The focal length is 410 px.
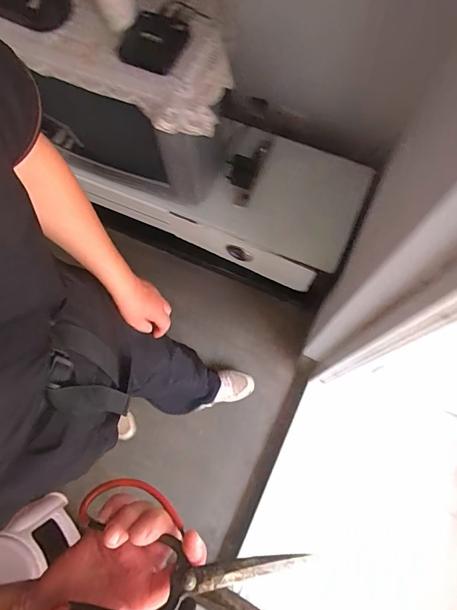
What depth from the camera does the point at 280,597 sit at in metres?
1.210

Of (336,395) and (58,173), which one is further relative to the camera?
(336,395)

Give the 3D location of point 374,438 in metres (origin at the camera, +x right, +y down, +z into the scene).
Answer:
(0.480, 0.441, 1.370)

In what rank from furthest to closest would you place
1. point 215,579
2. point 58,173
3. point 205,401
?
point 205,401
point 58,173
point 215,579

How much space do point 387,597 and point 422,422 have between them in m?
0.535

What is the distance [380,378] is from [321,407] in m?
0.213

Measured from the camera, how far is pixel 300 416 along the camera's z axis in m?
1.360

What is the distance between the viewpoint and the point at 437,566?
50.26 inches

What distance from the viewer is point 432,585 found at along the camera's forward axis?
1.262 meters

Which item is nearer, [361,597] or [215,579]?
[215,579]

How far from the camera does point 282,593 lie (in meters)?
1.213

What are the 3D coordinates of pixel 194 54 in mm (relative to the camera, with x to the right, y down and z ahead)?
(-62, -448, 738)

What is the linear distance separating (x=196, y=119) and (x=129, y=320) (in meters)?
0.431

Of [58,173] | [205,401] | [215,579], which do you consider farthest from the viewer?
[205,401]

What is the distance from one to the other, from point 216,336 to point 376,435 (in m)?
0.624

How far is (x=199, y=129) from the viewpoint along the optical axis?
83.8 centimetres

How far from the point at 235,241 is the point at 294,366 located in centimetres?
48.7

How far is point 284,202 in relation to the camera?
3.853 ft

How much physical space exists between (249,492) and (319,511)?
0.765ft

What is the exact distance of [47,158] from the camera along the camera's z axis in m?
0.422

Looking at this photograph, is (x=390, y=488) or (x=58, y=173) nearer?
(x=58, y=173)

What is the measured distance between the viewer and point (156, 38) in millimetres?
743

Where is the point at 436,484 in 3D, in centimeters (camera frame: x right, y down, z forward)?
(66.9, 57.9, 134.5)
